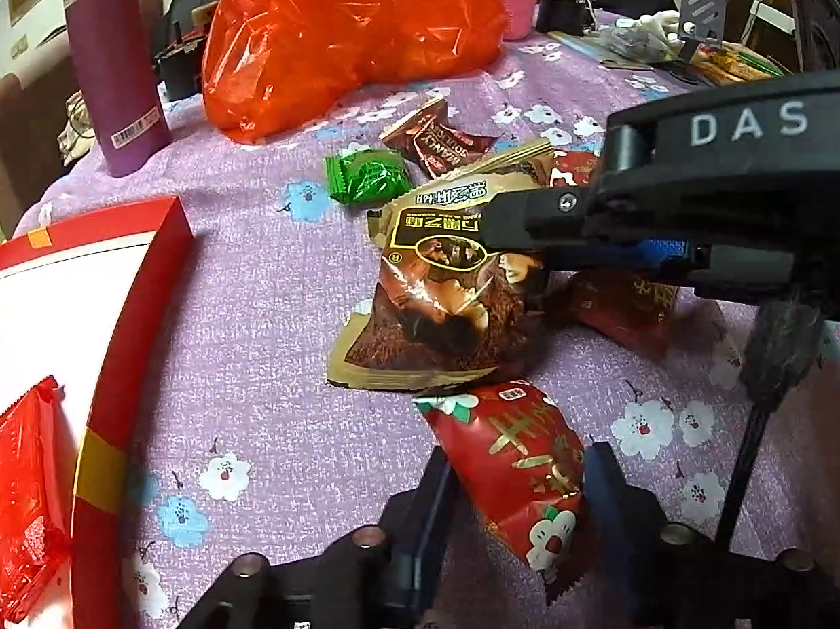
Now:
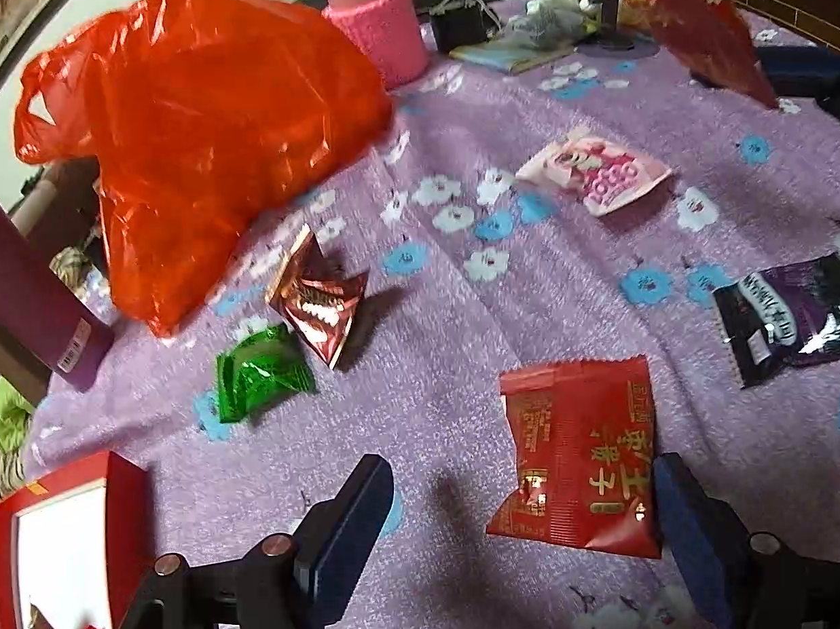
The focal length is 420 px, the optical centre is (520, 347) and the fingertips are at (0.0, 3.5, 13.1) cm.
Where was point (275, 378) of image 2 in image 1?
[398, 180]
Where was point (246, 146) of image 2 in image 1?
[394, 22]
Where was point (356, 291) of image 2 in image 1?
[482, 148]
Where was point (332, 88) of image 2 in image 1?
[476, 12]
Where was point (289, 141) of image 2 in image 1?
[427, 36]
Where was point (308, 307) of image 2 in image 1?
[435, 145]
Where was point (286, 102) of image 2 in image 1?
[437, 5]
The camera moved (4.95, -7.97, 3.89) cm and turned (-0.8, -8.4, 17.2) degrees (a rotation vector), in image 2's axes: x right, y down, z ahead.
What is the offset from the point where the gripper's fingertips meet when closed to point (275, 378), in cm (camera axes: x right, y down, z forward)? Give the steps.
Same point in image 1: (398, 180)
Lens distortion: too large to triangulate
Depth by eye ≈ 15.7 cm
Right of the camera ≈ -10.4 cm
Down from the camera ≈ 1.3 cm
From the fingertips = (right, down, depth) − fingertips = (-10.4, 1.3, 15.7) − (0.0, 3.5, 13.1) = (-10.4, -2.2, 2.6) cm
Is that point where the fingertips would close? no
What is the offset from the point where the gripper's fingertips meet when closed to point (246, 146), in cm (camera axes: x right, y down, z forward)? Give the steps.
Same point in image 1: (394, 22)
Lens distortion: significant, but it mostly cancels in the depth
Without the rotation = (394, 22) rotated by (0.8, 8.4, -17.2) degrees = (370, 70)
Shift in x = 370 − 246 = 124 px
Pixels from centre = 370 − 520 = -150 px
Depth = (focal length × move right − pixels from centre × move ahead) ÷ shift = (420 × 4.95 − (-150) × 3.89) ÷ 124 = (2079 − (-583.5)) ÷ 124 = 2662.5 ÷ 124 = 21.5 cm
Right of the camera ≈ -18.5 cm
Down from the camera ≈ -13.6 cm
From the fingertips = (right, down, depth) − fingertips = (-18.5, -13.6, 21.5) − (0.0, 3.5, 13.1) = (-18.5, -17.1, 8.4) cm
Is that point where the fingertips would close? no
